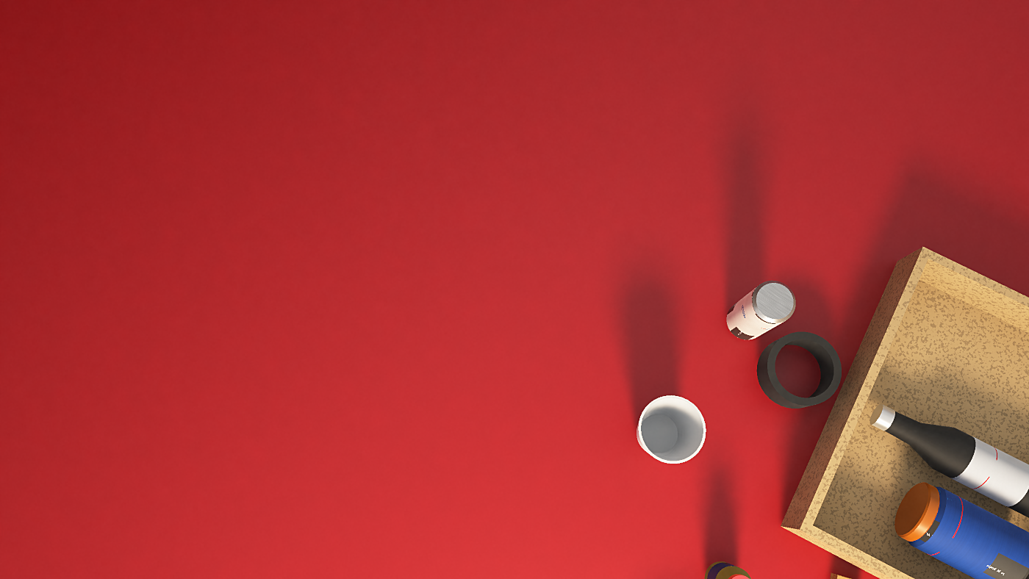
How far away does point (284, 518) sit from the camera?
3.577 ft

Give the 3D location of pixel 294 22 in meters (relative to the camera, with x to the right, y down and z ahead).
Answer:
(-0.325, -0.395, 1.244)

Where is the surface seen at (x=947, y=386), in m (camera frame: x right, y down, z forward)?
(0.579, 0.129, 1.125)

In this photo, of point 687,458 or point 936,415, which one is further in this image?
point 936,415

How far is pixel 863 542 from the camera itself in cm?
108.1

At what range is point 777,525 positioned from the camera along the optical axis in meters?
1.089

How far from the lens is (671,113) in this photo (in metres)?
1.213

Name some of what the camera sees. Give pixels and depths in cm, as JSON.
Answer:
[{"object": "cup", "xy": [671, 429], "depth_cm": 111.1}, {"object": "can", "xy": [761, 310], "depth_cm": 101.4}]

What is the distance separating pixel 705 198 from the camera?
46.66 inches

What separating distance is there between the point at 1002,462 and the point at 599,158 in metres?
0.648

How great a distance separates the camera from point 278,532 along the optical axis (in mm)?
1086

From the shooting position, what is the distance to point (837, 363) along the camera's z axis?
3.564 ft

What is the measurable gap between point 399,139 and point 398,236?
0.473ft

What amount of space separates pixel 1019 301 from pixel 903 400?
18.9 centimetres

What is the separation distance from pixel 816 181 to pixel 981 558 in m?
0.525

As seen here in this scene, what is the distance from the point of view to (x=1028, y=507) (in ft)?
3.424

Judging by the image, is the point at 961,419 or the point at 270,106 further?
the point at 270,106

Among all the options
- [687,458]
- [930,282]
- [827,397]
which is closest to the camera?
[687,458]
